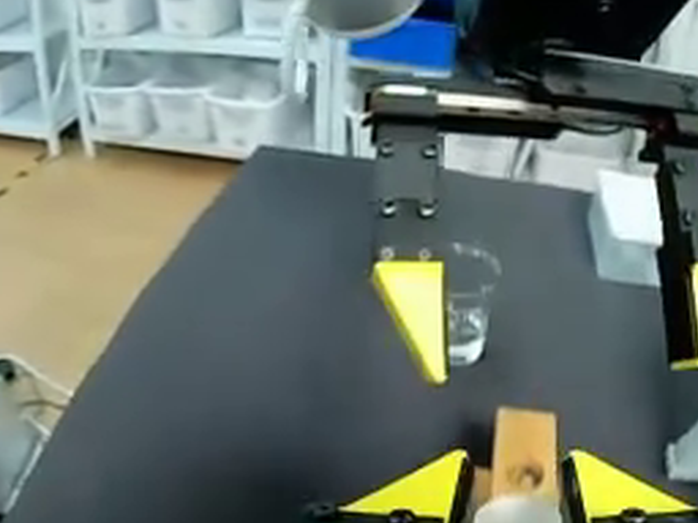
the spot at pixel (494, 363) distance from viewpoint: 46.9 cm
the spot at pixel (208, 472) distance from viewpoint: 38.9 cm
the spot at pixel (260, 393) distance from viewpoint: 44.8 cm
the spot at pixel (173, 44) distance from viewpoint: 199.9 cm
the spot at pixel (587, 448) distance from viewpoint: 39.1 cm
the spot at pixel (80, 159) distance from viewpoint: 238.8 cm
